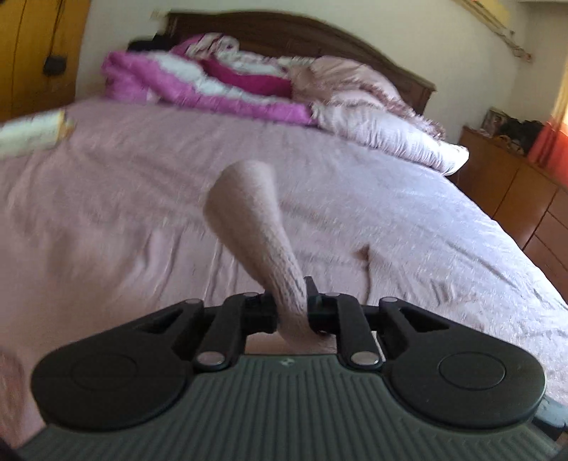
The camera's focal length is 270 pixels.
Taking point (x=440, y=176) as the reference, point (x=471, y=158) is farther away by 62.1 cm.
Taking point (x=327, y=318) as the reference, point (x=66, y=176) is farther away by 21.0 cm.
Taking point (x=346, y=285) as the reference, point (x=136, y=29) is farther away by 113.5 cm.
In this image, the depth of point (x=299, y=20) is roughly 143.9 cm.
